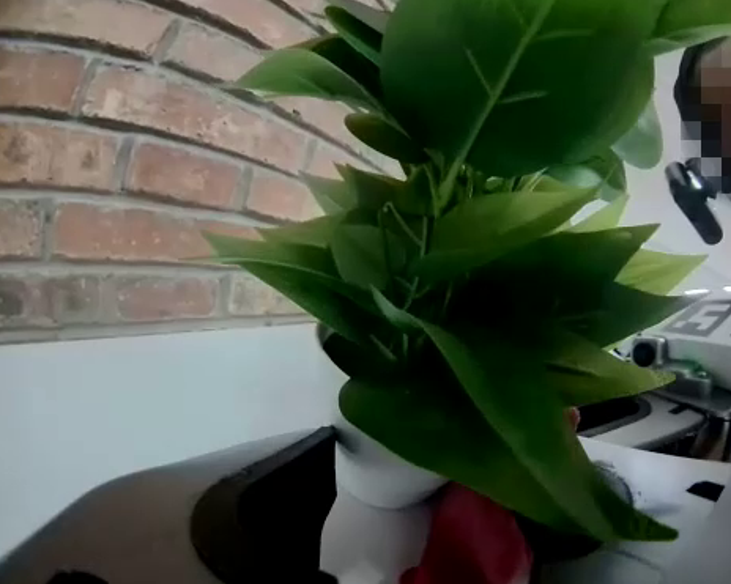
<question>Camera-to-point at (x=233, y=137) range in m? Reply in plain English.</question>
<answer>Around 0.219 m.</answer>
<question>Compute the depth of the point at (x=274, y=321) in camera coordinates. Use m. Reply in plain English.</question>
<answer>Looks like 0.328 m.</answer>
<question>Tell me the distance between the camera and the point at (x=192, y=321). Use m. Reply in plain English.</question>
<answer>It's 0.251 m away.</answer>
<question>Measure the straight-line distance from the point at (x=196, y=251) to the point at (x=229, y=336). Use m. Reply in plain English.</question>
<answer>Looks like 0.103 m.</answer>
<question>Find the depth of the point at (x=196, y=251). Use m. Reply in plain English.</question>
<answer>That's 0.235 m.</answer>
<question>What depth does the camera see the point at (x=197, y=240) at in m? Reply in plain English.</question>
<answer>I'd say 0.233 m.</answer>
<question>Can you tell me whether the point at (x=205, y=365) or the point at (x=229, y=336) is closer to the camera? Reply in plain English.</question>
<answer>The point at (x=205, y=365), I think.</answer>
